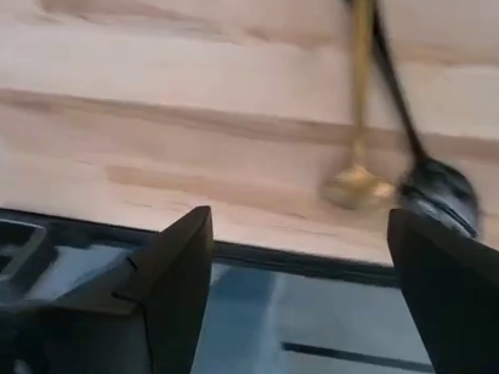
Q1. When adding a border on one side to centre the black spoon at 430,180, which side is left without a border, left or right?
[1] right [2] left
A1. 2

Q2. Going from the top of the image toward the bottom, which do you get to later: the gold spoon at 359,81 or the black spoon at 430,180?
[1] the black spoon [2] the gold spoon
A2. 1

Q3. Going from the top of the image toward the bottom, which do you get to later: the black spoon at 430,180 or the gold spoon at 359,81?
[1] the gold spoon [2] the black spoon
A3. 2

